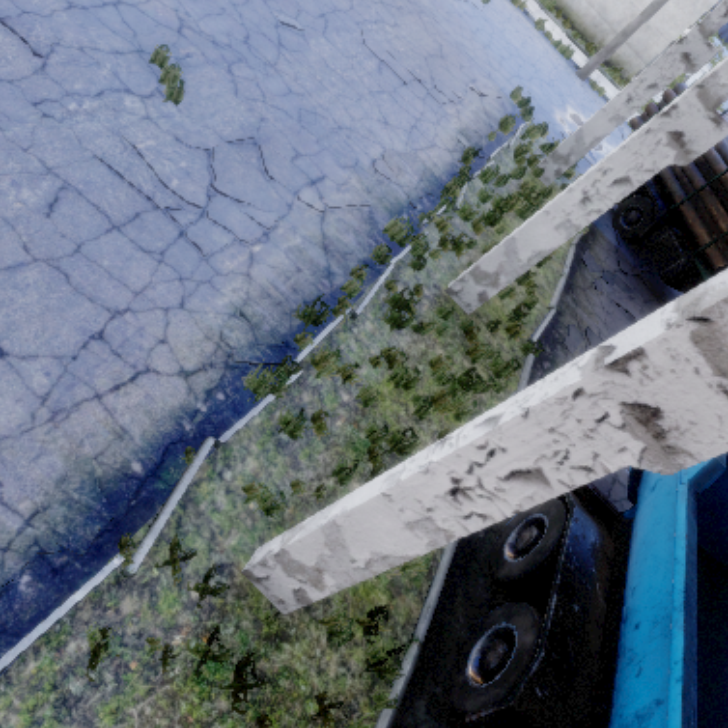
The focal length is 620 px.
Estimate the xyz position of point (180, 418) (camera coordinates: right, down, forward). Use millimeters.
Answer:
(-1929, 523, 6743)

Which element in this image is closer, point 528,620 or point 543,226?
point 528,620

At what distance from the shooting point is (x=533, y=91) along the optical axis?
62.8ft

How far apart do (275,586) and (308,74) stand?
9.33m

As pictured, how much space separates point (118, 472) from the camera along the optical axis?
6.13m

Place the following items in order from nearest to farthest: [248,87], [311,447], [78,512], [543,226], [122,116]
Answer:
1. [78,512]
2. [311,447]
3. [122,116]
4. [543,226]
5. [248,87]

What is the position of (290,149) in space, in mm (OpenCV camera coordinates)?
(-1229, -3628, 10010)

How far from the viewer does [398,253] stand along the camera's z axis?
410 inches

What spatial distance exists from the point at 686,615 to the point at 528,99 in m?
15.8

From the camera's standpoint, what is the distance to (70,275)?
6706 millimetres

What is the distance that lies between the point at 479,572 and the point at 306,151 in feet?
23.0

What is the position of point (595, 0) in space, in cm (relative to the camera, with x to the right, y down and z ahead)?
(1073, -1678, 2613)

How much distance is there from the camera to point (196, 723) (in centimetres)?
565

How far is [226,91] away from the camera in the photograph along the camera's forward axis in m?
9.61

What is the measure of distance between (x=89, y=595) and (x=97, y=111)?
592 centimetres

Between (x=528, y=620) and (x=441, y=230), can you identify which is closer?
(x=528, y=620)

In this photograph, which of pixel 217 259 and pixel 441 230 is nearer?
pixel 217 259

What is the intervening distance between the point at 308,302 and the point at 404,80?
26.1 feet

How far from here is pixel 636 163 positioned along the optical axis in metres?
8.14

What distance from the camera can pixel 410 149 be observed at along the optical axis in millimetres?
12401

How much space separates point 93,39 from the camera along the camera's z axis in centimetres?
849

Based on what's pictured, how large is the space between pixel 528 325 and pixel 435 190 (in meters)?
3.27

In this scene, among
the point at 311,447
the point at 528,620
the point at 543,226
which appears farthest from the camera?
the point at 543,226
